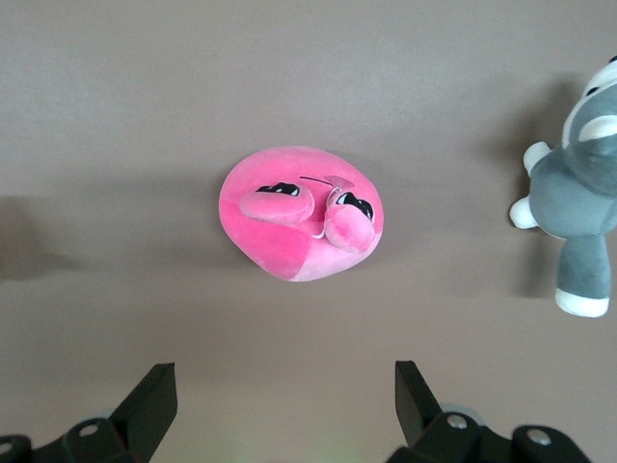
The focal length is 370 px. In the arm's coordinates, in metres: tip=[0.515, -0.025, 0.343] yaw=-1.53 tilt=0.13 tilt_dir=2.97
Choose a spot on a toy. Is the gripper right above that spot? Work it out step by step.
Toy: at (301, 211)
Where the gripper would land: (303, 244)
Error right in the image ≈ 0.001 m
Error up in the image ≈ 0.041 m
Image right, in the arm's axes = (cos(yaw), sin(yaw)) = (cos(-1.53), sin(-1.53)) = (0.041, -0.999)
Image up, in the arm's axes = (-sin(yaw), cos(yaw)) = (0.999, 0.041)
Move = error right × image right + error up × image up = 0.001 × (0.041, -0.999) + 0.041 × (0.999, 0.041) = (0.041, 0.001) m
New position = tip + move = (0.515, -0.025) + (0.041, 0.001) = (0.556, -0.024) m
Distance to move = √(0.041² + 0.001²) = 0.041 m
Lined up (within 0.02 m)? 0.041 ≥ 0.02, so no
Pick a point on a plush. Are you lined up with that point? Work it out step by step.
Plush: at (571, 202)
Where the gripper would land: (303, 244)
Error right in the image ≈ 0.297 m
Error up in the image ≈ 0.029 m
Image right, in the arm's axes = (cos(yaw), sin(yaw)) = (cos(-1.53), sin(-1.53)) = (0.041, -0.999)
Image up, in the arm's axes = (-sin(yaw), cos(yaw)) = (0.999, 0.041)
Move = error right × image right + error up × image up = 0.297 × (0.041, -0.999) + 0.029 × (0.999, 0.041) = (0.041, -0.296) m
New position = tip + move = (0.515, -0.025) + (0.041, -0.296) = (0.556, -0.321) m
Distance to move = √(0.041² + (-0.296)²) = 0.299 m
Lined up (within 0.02 m)? 0.299 ≥ 0.02, so no
